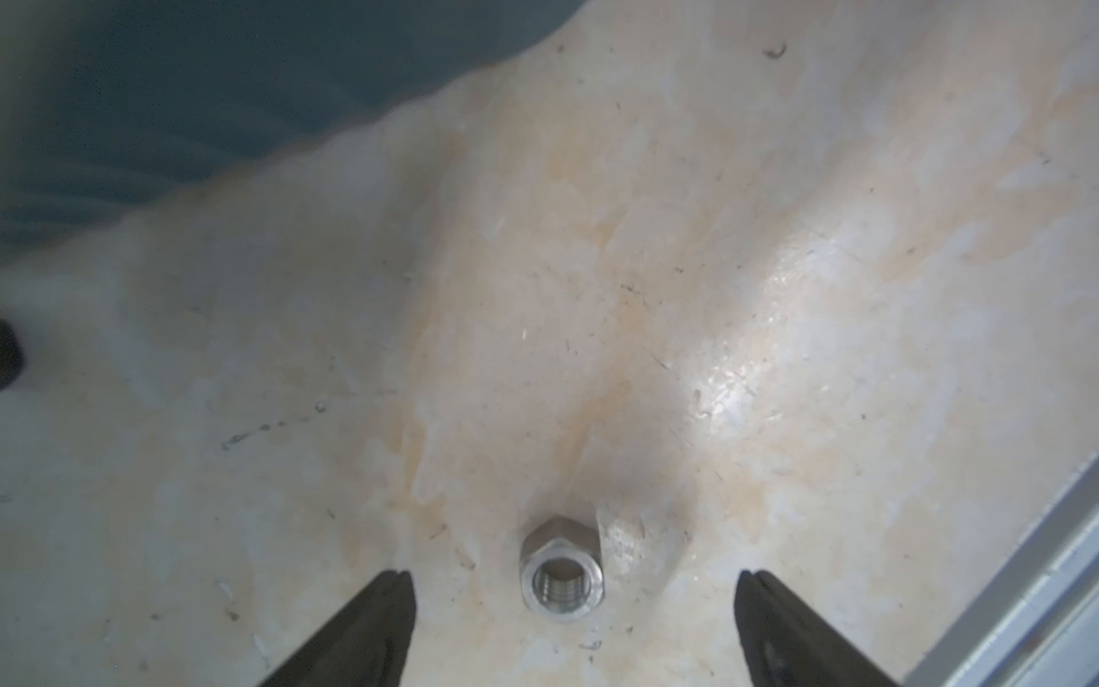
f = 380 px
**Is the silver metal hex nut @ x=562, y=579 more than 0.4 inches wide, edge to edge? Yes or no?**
Yes

